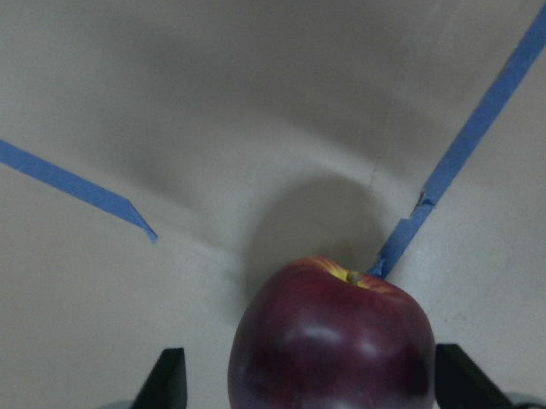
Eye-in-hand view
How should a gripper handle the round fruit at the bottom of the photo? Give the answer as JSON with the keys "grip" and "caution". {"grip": "Close the fingers gently on opposite sides of the fruit", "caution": "Avoid squeezing hard or dropping it, since it could bruise or roll away"}
Of the two, the maroon apple at (x=333, y=344) and the point at (x=342, y=277), which one is farther back? the point at (x=342, y=277)
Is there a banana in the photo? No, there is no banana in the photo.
Give me the range from the camera to the point at (x=401, y=267). around 19.1 centimetres
What distance is there between the point at (x=267, y=265) and the maroon apple at (x=333, y=344)? around 6.3 centimetres
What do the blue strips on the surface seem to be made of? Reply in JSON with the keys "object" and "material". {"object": "blue strips", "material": "adhesive tape"}
